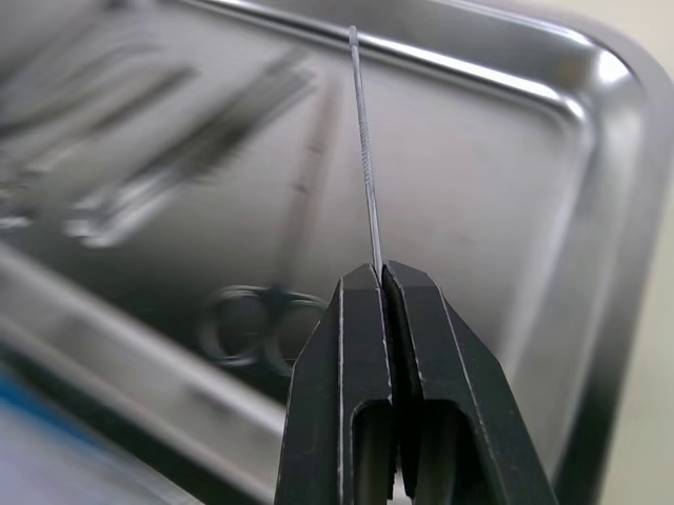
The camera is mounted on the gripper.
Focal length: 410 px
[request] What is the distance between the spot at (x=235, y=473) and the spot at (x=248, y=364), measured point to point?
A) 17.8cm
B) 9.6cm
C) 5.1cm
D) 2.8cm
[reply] D)
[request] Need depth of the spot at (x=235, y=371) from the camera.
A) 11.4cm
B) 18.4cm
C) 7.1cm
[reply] A)
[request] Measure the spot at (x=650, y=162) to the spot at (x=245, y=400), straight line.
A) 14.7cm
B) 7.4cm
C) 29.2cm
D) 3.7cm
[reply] A)
